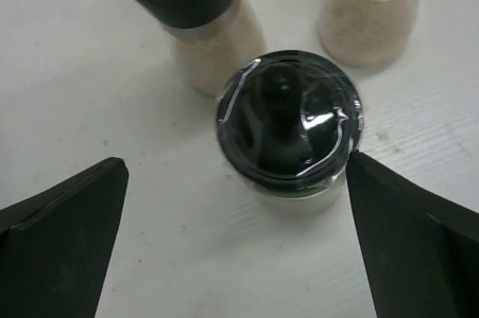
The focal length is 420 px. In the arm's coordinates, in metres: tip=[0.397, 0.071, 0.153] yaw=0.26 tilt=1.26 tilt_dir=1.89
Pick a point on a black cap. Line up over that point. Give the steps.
Black cap: at (291, 109)
Where the gripper would land: (246, 177)
Error right in the picture ≈ 0.021 m
Error up in the picture ≈ 0.021 m
Picture right, in the arm's axes = (cos(yaw), sin(yaw)) = (cos(0.26), sin(0.26)) = (0.966, 0.257)
Picture up, in the arm's axes = (-sin(yaw), cos(yaw)) = (-0.257, 0.966)
Move = error right · picture right + error up · picture up = 0.021 · (0.966, 0.257) + 0.021 · (-0.257, 0.966) = (0.015, 0.026) m
Goal = tip + move = (0.397, 0.071) + (0.015, 0.026) = (0.412, 0.097) m
Length of the move = √(0.015² + 0.026²) = 0.030 m
Lined up before the move (within 0.02 m)? 0.030 ≥ 0.02, so no
